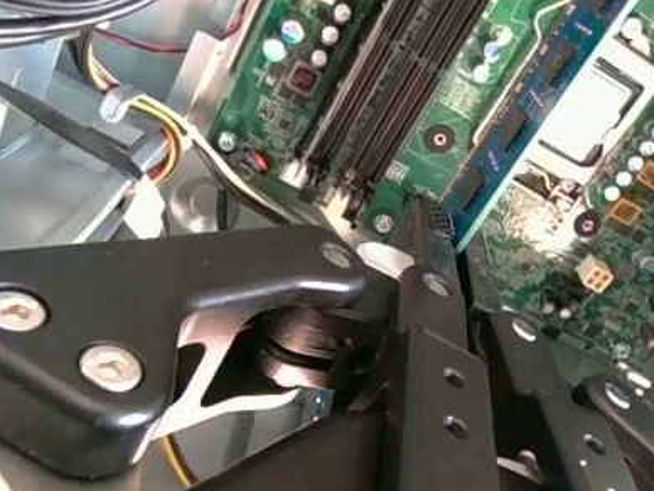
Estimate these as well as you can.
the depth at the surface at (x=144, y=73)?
It's 0.280 m away.
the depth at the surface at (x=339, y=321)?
It's 0.115 m away.
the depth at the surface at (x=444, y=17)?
It's 0.244 m away.
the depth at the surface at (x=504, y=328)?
It's 0.125 m away.
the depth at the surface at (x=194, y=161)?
It's 0.292 m away.
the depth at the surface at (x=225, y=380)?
It's 0.110 m away.
